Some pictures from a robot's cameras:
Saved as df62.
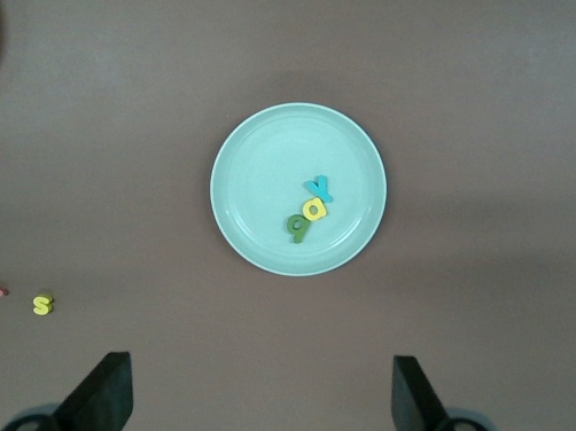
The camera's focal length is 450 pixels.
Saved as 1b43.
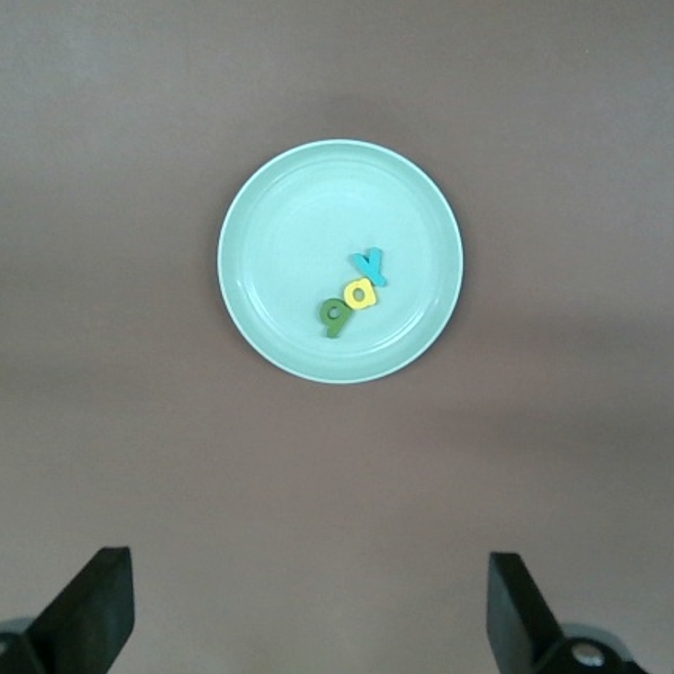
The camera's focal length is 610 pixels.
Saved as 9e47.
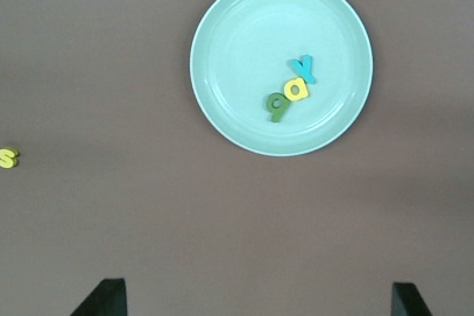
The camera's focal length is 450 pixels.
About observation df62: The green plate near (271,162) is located 370 mm from the end effector's fingertips.
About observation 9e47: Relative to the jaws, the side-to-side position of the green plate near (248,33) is 35 mm to the left.
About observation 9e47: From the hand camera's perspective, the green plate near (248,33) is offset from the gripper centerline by 125 mm up.
